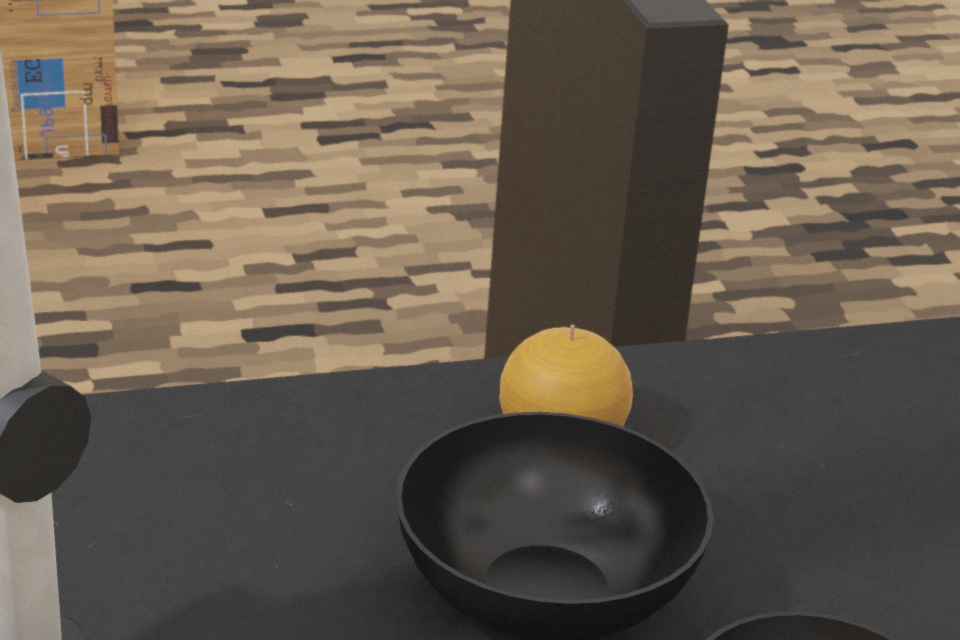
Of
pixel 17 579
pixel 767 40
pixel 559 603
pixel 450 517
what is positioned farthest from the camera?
pixel 767 40

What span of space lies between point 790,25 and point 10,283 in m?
3.116

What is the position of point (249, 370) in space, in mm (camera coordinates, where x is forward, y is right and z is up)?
(2557, -315, -69)

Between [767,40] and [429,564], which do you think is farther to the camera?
[767,40]

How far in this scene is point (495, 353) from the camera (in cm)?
249.8

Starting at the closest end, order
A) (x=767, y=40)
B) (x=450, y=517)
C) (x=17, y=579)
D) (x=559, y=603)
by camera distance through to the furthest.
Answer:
1. (x=17, y=579)
2. (x=559, y=603)
3. (x=450, y=517)
4. (x=767, y=40)

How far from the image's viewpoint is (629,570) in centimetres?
107.4

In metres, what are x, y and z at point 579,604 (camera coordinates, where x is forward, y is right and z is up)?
(0.961, 0.051, -0.146)

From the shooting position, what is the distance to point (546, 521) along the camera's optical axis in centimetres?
110.6

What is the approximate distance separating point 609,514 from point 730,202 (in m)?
2.027

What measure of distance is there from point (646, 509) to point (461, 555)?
0.366 ft

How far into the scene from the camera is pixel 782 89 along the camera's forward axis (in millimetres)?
3485

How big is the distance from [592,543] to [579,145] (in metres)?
1.029

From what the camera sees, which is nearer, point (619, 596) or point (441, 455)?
point (619, 596)

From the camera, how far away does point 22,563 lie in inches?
35.05

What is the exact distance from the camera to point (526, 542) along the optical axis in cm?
109.5

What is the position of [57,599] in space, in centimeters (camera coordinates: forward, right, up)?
(92.5, -20.9, -13.8)

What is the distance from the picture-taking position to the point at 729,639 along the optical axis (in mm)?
978

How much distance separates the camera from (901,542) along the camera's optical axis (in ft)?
3.691

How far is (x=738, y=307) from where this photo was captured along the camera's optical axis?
2.784 m

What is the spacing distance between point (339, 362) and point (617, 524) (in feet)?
4.977

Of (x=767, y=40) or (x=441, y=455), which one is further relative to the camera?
(x=767, y=40)

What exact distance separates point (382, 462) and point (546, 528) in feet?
0.396
